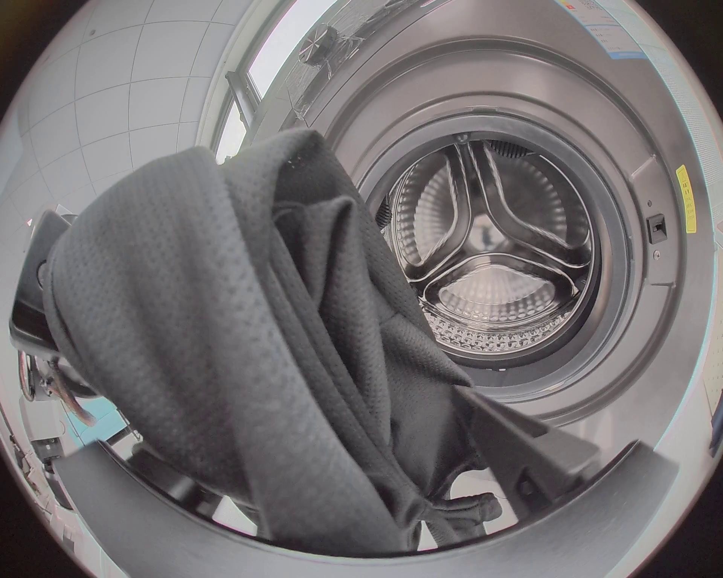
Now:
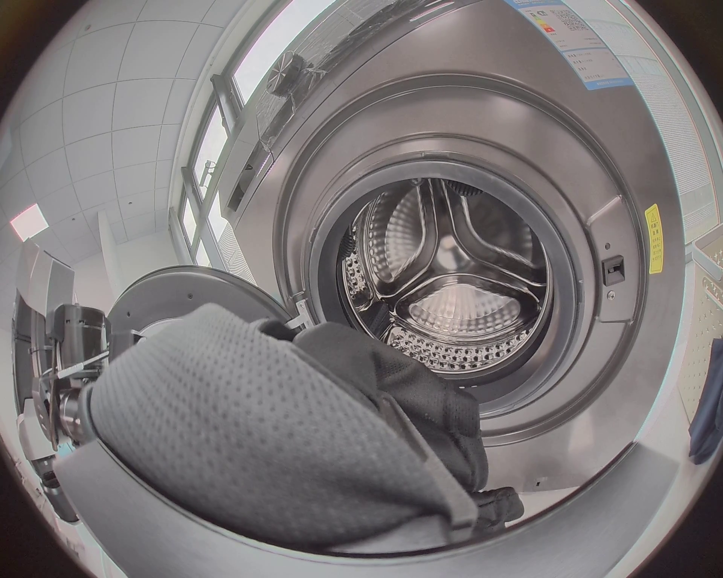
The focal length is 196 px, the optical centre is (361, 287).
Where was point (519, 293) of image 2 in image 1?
[554, 275]
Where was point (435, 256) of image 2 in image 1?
[468, 237]
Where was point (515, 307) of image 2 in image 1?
[548, 291]
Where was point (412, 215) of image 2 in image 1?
[440, 197]
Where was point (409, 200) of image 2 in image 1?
[437, 181]
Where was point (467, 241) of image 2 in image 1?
[502, 219]
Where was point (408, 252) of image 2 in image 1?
[436, 235]
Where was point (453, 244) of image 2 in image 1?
[486, 223]
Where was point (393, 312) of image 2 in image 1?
[422, 297]
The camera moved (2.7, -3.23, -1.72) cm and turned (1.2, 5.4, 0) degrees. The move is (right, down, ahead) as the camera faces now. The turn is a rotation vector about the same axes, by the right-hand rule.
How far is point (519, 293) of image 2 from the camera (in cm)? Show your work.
In image 1: (554, 275)
Lens distortion: too large to triangulate
Depth by eye ≈ 37.3 cm
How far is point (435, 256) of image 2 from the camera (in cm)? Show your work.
In image 1: (468, 237)
Lens distortion: too large to triangulate
Depth by eye ≈ 44.3 cm
